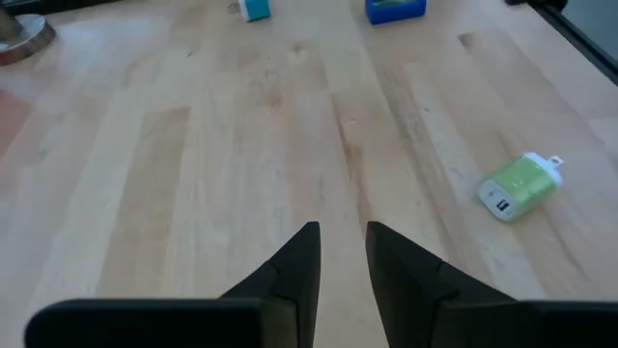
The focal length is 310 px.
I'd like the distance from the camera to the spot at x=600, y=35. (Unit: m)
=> It's 0.292 m away.
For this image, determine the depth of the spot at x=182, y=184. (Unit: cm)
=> Somewhere near 25.7 cm.
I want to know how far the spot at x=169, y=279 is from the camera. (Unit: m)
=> About 0.210 m from the camera.
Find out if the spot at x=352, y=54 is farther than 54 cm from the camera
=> No
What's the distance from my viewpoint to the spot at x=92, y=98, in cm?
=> Roughly 34.4 cm from the viewpoint.
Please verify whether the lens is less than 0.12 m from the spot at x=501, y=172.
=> No
